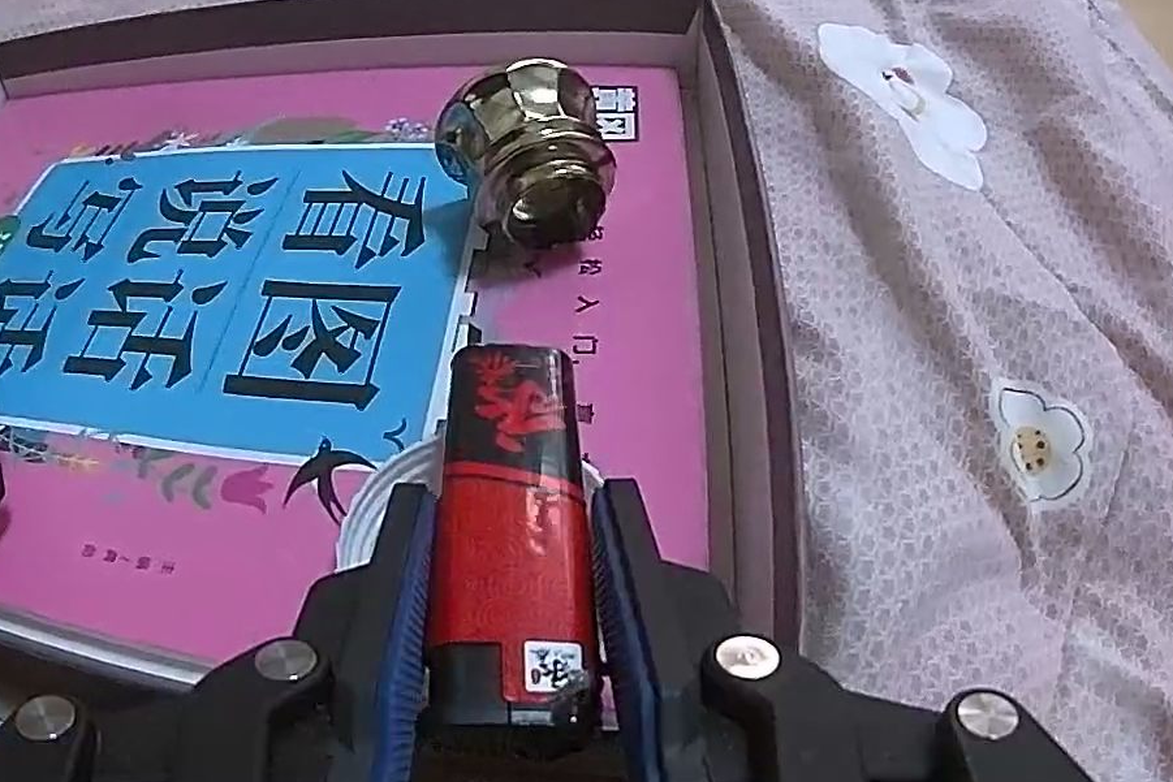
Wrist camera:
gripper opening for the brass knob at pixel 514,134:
3.7cm
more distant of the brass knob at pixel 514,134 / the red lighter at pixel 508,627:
the brass knob
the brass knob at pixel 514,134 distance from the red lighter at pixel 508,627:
12.0cm
